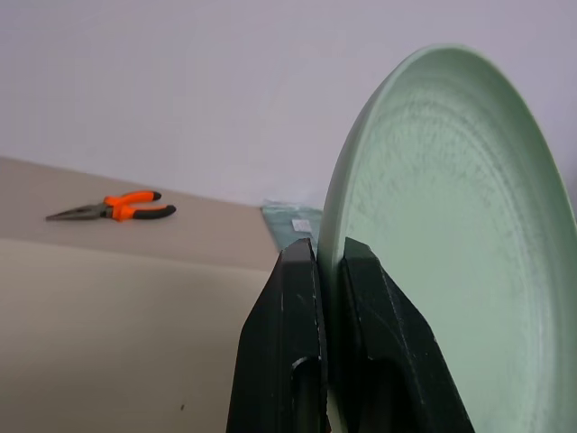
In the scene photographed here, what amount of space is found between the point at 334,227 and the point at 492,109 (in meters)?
0.144

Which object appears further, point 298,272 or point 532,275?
point 532,275

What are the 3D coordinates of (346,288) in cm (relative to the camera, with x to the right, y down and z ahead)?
(1.2, 1.4, 7.2)

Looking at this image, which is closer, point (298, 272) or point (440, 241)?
point (298, 272)

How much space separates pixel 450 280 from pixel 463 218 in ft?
0.108

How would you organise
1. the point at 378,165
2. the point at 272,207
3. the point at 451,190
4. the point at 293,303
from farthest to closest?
1. the point at 272,207
2. the point at 451,190
3. the point at 378,165
4. the point at 293,303

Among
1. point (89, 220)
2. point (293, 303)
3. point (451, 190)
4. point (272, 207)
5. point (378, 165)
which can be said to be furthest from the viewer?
point (272, 207)

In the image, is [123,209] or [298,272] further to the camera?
[123,209]

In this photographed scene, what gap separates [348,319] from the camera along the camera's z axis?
6.9cm

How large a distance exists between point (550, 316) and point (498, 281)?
0.146ft

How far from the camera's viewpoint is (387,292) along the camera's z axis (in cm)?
7.0

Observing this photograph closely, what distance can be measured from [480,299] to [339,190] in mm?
126

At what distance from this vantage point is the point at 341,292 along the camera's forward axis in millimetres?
76

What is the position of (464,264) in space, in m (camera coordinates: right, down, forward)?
(0.081, 0.021, 0.165)

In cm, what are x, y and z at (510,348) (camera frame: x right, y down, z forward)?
(11.3, 6.6, 18.0)

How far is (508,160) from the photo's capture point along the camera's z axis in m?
0.191

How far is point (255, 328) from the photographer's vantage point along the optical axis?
0.211 feet

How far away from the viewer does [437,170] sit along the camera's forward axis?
0.157 m

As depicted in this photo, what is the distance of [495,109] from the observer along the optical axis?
0.178 meters

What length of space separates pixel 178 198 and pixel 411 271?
489 millimetres

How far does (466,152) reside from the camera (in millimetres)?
173

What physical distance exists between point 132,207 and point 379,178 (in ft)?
1.388

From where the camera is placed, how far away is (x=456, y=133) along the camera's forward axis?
0.167 m
